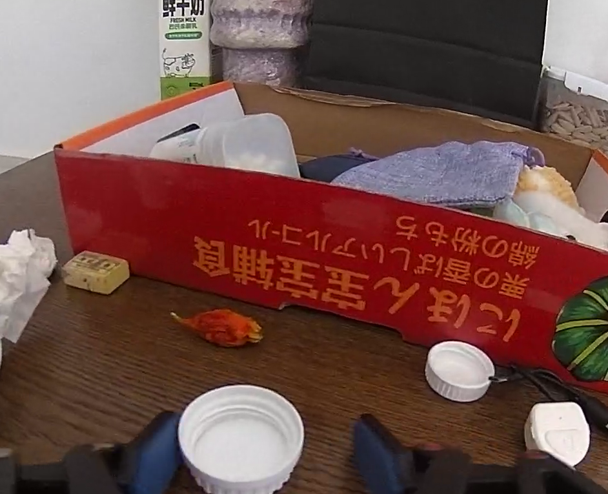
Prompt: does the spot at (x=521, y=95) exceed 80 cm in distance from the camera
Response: no

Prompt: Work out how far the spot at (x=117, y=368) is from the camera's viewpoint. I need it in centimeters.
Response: 18.9 cm or so.

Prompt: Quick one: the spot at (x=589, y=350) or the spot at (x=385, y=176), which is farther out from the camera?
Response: The spot at (x=385, y=176) sits farther back.

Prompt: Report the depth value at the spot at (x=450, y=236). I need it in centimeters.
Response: About 18.5 cm.

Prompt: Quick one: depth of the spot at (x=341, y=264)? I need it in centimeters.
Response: Somewhere near 20.8 cm.

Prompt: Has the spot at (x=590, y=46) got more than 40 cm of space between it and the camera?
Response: yes

